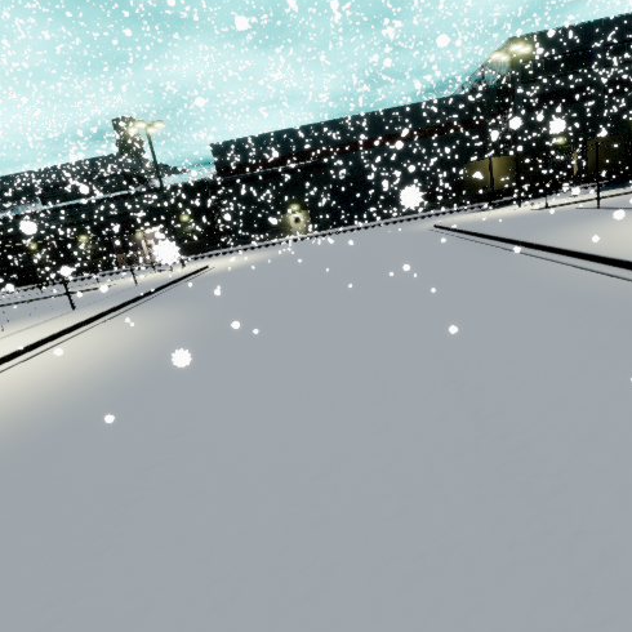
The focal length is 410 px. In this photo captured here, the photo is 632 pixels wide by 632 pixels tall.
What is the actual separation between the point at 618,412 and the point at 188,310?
41.8ft

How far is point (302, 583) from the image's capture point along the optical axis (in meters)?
2.86

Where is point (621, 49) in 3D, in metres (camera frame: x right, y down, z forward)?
(30.21, -26.36, 39.91)

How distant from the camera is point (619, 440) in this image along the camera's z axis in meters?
3.60

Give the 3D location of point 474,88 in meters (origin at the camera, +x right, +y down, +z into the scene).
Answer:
(16.27, -23.40, 41.95)

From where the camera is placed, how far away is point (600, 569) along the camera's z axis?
8.25 feet

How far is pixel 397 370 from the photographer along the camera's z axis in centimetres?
604

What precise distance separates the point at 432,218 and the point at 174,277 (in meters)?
23.2

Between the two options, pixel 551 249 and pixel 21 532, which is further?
pixel 551 249

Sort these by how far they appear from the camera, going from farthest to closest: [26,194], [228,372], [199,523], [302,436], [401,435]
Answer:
[26,194] > [228,372] > [302,436] > [401,435] > [199,523]

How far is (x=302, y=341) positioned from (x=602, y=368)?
5.13 metres

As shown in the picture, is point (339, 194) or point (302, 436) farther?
point (339, 194)

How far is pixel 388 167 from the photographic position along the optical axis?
43.8 metres

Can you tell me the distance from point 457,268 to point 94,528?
11.3 metres

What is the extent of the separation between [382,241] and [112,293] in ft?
49.8

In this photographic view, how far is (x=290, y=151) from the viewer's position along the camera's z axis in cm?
4422

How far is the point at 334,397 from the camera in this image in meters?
5.57

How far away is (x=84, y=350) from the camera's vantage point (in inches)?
447

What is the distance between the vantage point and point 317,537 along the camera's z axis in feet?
10.7

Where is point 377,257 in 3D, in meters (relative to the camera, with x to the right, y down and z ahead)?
(2.78, -2.65, 18.51)

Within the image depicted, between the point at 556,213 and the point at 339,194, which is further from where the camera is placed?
the point at 339,194

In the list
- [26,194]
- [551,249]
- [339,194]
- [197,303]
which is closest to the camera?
[551,249]

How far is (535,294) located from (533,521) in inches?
257
